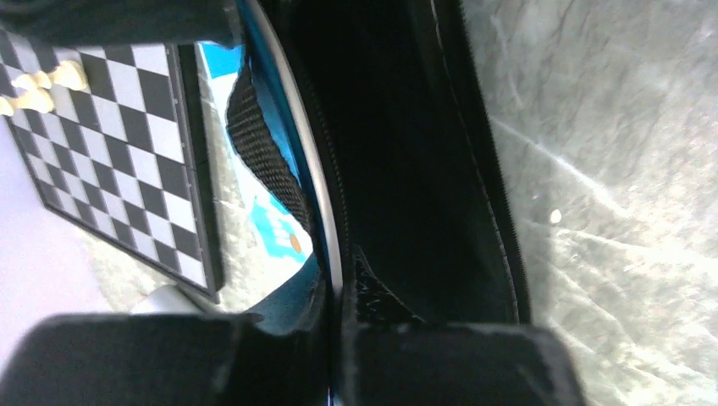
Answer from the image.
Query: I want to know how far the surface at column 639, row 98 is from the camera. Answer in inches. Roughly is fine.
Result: Somewhere near 6 inches.
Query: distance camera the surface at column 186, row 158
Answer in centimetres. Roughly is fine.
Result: It's roughly 30 centimetres from the lens.
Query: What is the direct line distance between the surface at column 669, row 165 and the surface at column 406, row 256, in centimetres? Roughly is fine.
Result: 13 centimetres
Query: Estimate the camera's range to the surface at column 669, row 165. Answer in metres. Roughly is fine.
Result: The camera is 0.17 metres from the surface at column 669, row 165.
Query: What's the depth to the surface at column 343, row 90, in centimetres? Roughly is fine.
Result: Approximately 20 centimetres.
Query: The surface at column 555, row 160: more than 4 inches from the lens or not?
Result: yes
